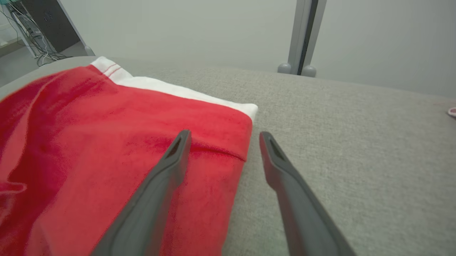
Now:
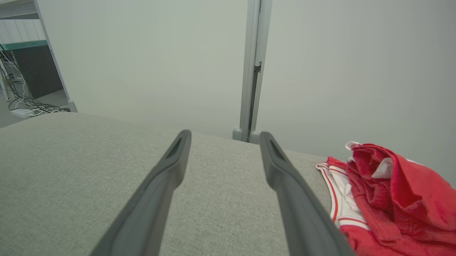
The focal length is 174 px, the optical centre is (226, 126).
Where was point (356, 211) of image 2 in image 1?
out of view
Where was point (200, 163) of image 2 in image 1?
[258, 110]
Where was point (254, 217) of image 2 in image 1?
[385, 210]
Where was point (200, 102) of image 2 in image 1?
[233, 29]
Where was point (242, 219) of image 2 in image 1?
[364, 213]
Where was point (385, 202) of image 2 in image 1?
out of view
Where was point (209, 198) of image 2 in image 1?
hidden
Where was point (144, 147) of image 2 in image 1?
hidden
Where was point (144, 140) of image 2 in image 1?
[169, 80]
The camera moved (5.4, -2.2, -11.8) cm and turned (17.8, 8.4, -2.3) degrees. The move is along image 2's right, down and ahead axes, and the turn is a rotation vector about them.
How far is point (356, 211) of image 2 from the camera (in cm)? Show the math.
In image 1: out of view, so can't triangulate
Estimated depth ≈ 22.8 cm
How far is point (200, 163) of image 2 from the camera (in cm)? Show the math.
In image 1: (258, 110)
Lens distortion: small
With the camera's turn undone = (258, 110) rotated by (-17.8, -8.4, 2.3) degrees = (232, 165)
Parallax in x = 232 − 200 = 32 px
Pixels from centre = 232 − 226 = 6 px
Depth = (focal length × move right − pixels from centre × move ahead) / parallax = (174 × 5.4 − 6 × (-11.8)) / 32 = (939.6 − (-70.8)) / 32 = 1010.4 / 32 = 31.6 cm
